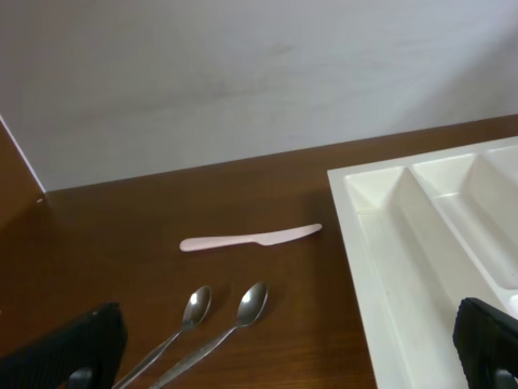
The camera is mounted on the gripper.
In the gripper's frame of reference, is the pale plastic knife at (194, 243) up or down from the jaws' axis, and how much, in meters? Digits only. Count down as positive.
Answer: 0.172
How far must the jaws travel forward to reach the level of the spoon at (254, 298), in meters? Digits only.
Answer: 0.171
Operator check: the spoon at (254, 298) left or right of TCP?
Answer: left
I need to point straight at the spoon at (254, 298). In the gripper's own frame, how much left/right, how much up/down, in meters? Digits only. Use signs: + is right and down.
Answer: (-0.034, 0.150)
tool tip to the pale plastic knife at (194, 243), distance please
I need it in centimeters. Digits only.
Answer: 36.0
